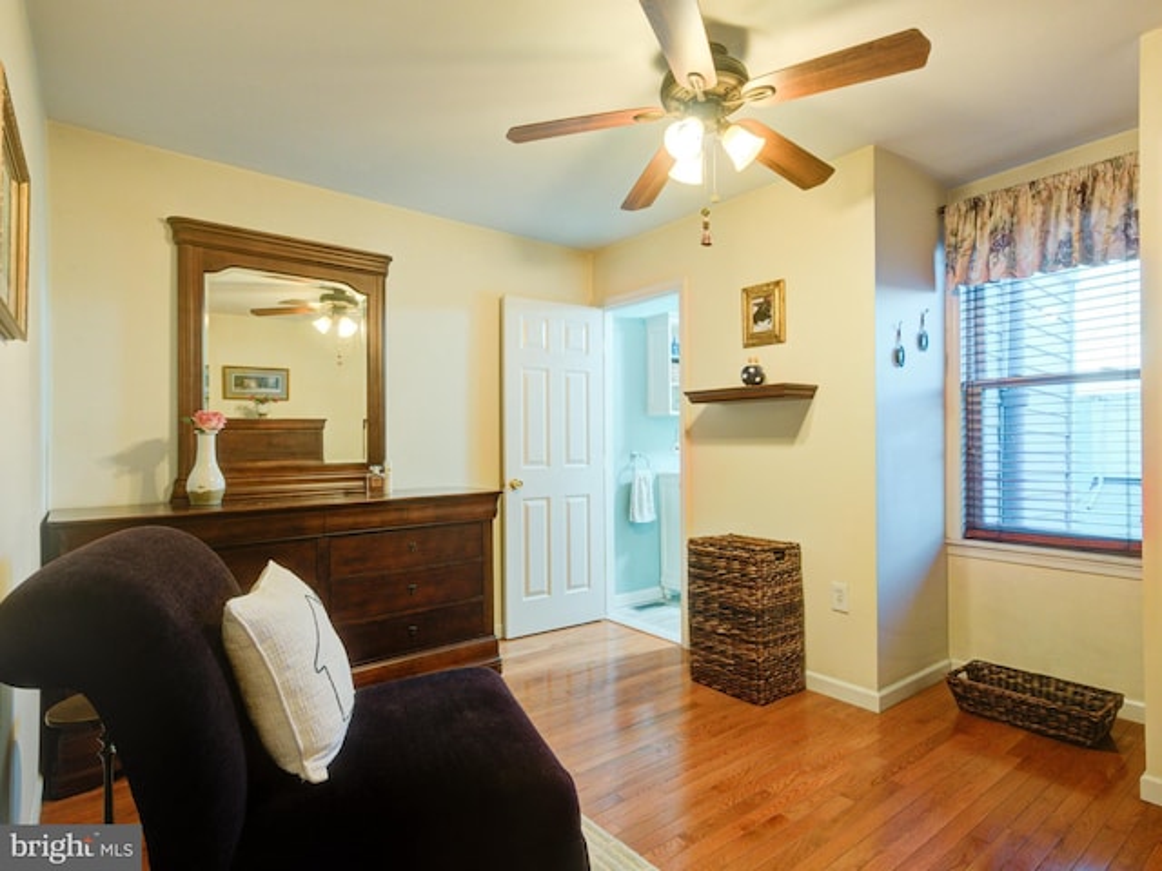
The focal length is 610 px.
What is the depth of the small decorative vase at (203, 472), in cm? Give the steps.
Opposite edges: (211, 431), (203, 504)
Physical span ~ 31.0 cm
Span in pixels = sqrt((211 - 203)**2 + (504 - 431)**2) = 73 px
Distance from the camera = focal length * physical span / span in pixels = 610 * 31.0 / 73 = 259.0 cm
